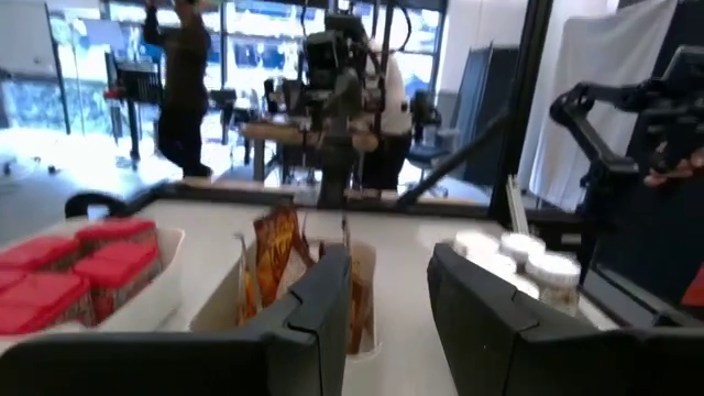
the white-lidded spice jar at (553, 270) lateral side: Right
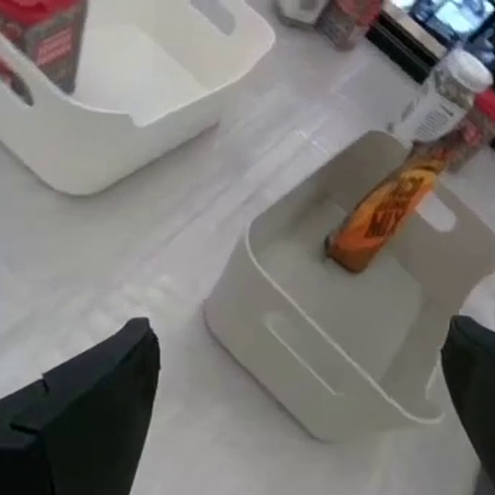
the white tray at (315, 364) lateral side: Right
